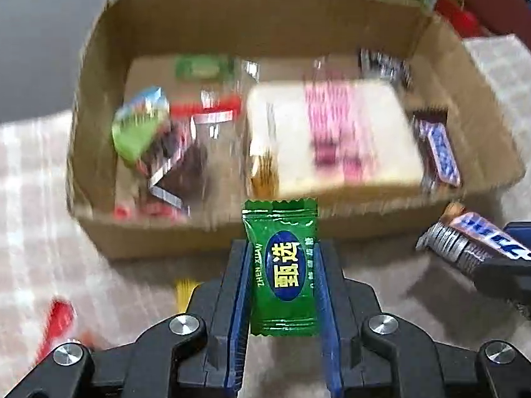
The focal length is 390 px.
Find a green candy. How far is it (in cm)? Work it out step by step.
Pixel: (282, 228)
Edge pixels: (279, 200), (279, 335)
Size in the image = 335 - 200 = 135 px
Real size: about 4.6 cm
Distance from the camera = focal length * real size / size in the image = 390 * 4.6 / 135 = 13.3 cm
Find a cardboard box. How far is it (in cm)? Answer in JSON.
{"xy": [247, 23], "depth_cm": 27.5}
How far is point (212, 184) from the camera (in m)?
0.21
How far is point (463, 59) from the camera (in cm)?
26.5
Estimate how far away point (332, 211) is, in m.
0.17
